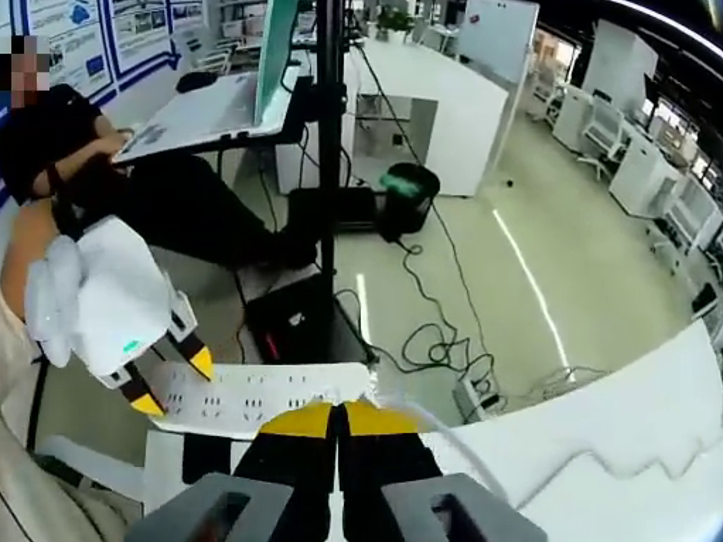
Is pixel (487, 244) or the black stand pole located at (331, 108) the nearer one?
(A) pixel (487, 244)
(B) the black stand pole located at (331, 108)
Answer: B
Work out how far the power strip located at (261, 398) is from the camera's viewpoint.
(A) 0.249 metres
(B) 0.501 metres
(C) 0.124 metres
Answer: A
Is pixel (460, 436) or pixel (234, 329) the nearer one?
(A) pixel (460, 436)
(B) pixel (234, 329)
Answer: A
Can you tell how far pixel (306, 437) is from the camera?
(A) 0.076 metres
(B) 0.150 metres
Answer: A
